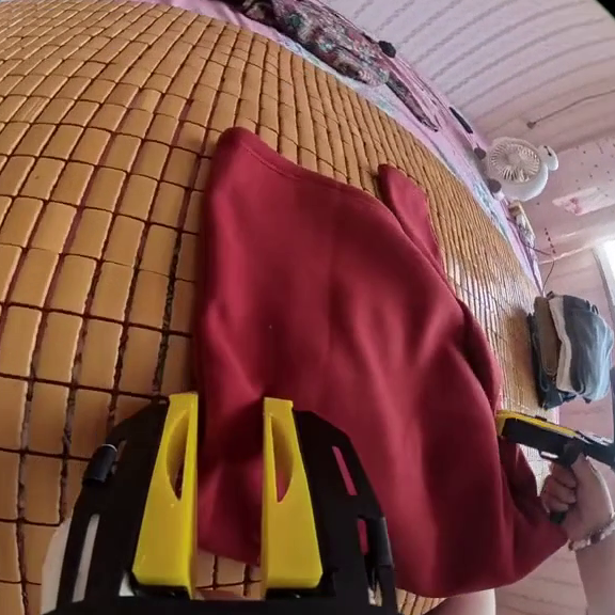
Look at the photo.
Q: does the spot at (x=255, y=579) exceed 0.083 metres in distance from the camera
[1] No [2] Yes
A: [2] Yes
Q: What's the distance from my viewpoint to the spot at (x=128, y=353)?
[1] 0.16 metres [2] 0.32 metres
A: [1] 0.16 metres
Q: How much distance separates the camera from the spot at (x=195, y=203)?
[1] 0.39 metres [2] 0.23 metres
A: [2] 0.23 metres
